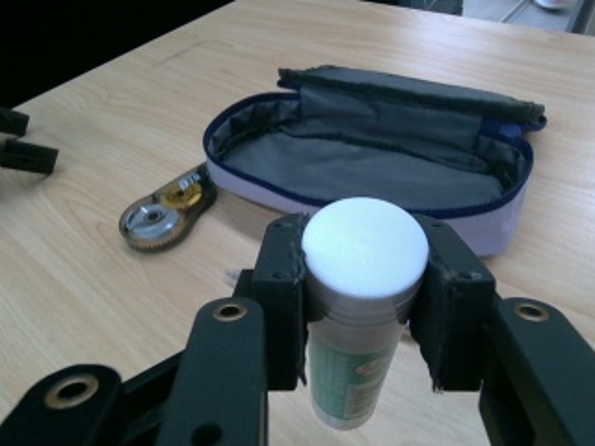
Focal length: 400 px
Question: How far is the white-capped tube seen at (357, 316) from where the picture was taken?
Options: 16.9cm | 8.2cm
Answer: 8.2cm

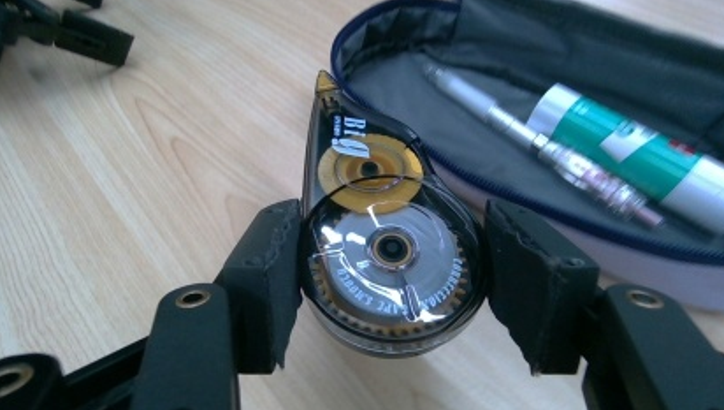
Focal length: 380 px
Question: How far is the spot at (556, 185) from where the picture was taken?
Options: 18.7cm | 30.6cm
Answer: 18.7cm

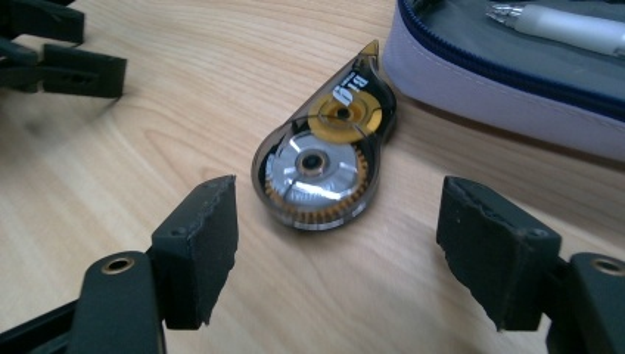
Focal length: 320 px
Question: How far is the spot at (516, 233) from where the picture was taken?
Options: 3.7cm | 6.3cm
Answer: 6.3cm

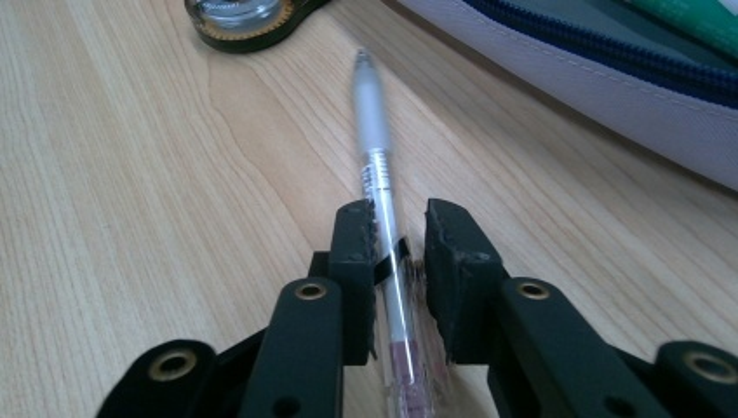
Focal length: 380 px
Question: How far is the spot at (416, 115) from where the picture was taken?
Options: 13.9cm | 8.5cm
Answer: 13.9cm

